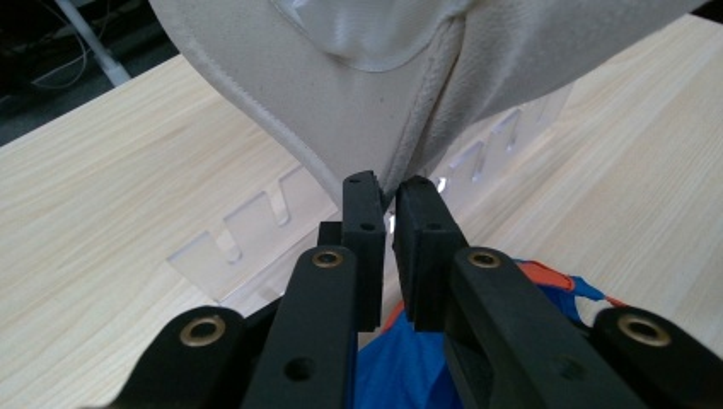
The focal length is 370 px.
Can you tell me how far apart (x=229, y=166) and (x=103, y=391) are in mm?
180

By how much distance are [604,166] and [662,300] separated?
0.109 metres

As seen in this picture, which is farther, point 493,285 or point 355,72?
point 355,72

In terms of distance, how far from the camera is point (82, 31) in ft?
4.276

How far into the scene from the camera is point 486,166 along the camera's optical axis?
26.8cm

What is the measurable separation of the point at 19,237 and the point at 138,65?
144.3 centimetres

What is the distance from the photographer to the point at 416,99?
98 millimetres

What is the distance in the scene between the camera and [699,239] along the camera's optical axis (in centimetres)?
25.3

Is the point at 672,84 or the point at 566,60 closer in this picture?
the point at 566,60

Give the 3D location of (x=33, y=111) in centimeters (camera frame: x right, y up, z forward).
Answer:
(-119.4, 34.0, 133.6)

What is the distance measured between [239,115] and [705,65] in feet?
1.446

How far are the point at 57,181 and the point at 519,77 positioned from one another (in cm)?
38.2

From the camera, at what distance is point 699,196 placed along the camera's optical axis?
0.271 meters

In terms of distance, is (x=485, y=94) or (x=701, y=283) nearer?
(x=485, y=94)

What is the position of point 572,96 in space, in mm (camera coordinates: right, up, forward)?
(191, 99, 335)

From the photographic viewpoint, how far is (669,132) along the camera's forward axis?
1.001ft

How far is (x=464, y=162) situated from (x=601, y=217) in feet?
0.380

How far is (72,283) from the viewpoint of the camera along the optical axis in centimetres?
26.6

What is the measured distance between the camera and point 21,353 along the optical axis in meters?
0.241

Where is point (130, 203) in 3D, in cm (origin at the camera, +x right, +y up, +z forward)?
(-19.0, 0.1, 30.2)

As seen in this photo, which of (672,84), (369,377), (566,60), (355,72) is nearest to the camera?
(566,60)

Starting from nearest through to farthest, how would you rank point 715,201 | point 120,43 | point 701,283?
point 701,283 < point 715,201 < point 120,43

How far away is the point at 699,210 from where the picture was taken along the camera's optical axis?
26.4 cm
